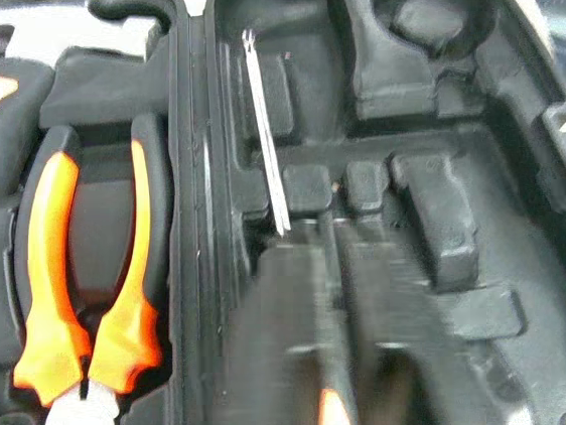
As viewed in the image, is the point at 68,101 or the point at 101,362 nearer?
the point at 101,362

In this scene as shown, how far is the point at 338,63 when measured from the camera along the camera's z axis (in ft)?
0.621

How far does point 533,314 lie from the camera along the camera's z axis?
14.2cm

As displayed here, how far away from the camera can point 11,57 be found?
0.176 metres

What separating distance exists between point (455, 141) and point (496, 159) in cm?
1.9

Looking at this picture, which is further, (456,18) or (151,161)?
(456,18)

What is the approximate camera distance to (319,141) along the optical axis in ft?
0.566

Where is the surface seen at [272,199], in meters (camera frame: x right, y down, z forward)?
(-0.004, -0.005, 0.146)

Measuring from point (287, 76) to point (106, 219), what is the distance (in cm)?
9.8

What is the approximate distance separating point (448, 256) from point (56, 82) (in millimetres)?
172

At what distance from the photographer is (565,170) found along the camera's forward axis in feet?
0.472

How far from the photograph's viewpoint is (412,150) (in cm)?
17.0

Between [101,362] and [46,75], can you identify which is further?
[46,75]

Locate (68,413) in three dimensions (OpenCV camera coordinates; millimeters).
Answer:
(-63, 59, 117)

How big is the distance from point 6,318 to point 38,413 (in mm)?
32

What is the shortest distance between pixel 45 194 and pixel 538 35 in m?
0.212

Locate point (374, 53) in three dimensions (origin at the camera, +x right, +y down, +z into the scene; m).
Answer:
(0.040, -0.070, 0.174)

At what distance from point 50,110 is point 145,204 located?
65 mm

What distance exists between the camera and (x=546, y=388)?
0.132m

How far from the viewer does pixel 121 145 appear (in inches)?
6.61

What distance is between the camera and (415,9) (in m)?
0.191
